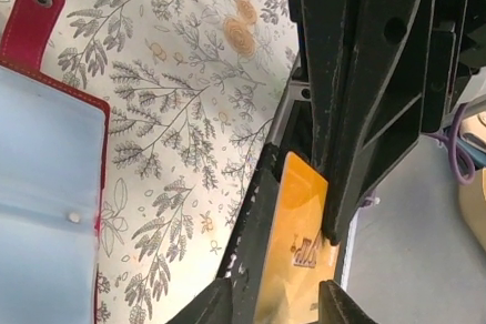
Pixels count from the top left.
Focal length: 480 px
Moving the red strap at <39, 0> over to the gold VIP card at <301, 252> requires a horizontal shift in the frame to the right.
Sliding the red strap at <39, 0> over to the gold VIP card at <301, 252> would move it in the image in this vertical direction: down.
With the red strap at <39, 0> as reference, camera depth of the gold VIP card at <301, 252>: closer.
